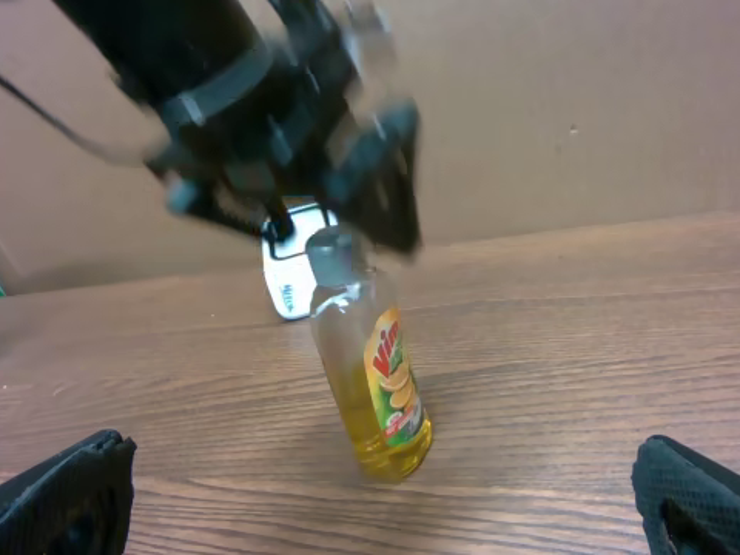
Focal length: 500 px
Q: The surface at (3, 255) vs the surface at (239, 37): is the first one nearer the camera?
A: no
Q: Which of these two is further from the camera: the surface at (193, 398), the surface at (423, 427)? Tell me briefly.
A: The more distant is the surface at (193, 398).
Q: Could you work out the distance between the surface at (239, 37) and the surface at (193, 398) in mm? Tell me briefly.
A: That's roughly 357 millimeters.
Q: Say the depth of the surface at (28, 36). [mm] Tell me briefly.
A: The surface at (28, 36) sits about 689 millimeters away.
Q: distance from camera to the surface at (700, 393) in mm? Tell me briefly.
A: It's about 318 millimeters away.
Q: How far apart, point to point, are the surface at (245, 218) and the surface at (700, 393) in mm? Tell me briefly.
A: About 313 millimeters.
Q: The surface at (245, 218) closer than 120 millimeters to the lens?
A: no
